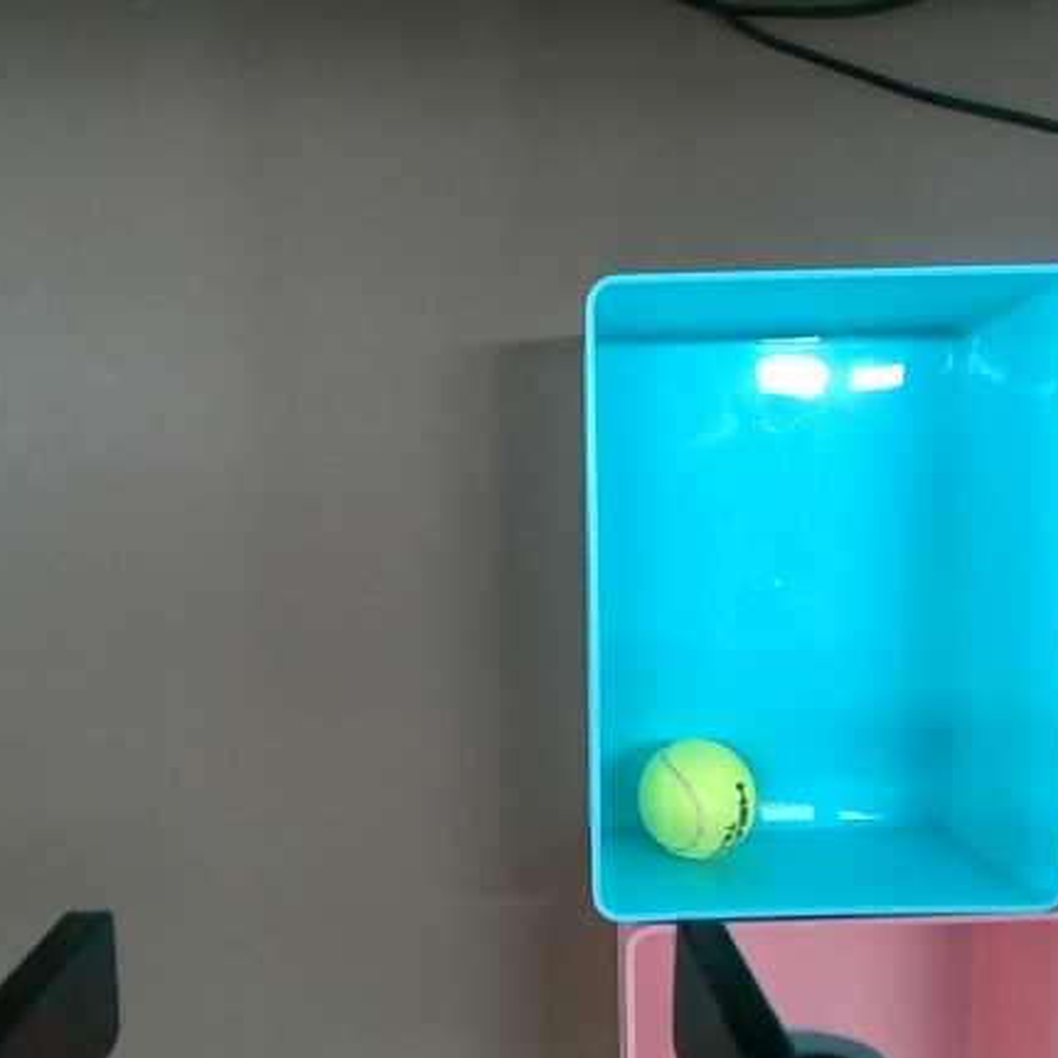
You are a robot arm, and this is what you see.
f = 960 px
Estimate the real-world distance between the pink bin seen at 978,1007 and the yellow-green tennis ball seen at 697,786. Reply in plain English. Best guess: 249 millimetres.
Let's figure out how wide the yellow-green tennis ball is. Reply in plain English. About 62 millimetres.
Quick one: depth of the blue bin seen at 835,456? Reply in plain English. The blue bin seen at 835,456 sits about 556 millimetres away.
